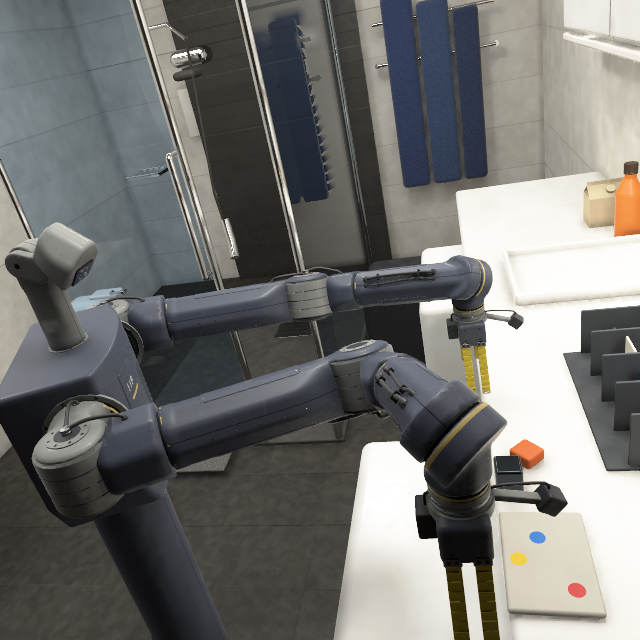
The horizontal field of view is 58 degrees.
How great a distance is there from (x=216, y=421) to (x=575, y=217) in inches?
74.50

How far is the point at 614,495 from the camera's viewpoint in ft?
3.433

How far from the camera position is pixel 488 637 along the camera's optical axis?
59.4 cm

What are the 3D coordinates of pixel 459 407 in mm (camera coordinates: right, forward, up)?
(129, 535, -81)

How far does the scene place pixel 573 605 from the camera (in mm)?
868

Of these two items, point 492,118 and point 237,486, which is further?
point 492,118

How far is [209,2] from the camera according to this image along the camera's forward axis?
155.12 inches

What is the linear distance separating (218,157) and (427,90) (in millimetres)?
1632

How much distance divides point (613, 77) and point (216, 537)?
246.9 centimetres

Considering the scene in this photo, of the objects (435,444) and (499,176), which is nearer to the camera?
(435,444)

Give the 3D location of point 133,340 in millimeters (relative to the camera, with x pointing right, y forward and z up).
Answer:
(-388, 1203, -43)

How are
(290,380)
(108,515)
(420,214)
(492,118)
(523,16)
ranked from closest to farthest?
(290,380) < (108,515) < (523,16) < (492,118) < (420,214)

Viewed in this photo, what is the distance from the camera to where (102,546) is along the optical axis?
8.127 feet

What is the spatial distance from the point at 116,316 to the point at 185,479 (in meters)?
1.861

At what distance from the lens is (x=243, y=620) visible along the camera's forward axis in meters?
2.029

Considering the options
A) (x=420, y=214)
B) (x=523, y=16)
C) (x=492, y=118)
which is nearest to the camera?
(x=523, y=16)

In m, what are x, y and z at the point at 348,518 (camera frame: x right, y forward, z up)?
(0.116, 2.349, -0.806)

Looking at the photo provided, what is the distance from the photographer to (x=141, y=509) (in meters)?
1.118

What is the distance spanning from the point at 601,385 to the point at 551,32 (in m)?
2.997

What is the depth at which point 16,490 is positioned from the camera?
2.940m

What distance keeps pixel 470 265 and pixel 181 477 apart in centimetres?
209.9

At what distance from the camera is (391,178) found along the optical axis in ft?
14.331

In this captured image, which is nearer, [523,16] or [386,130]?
[523,16]
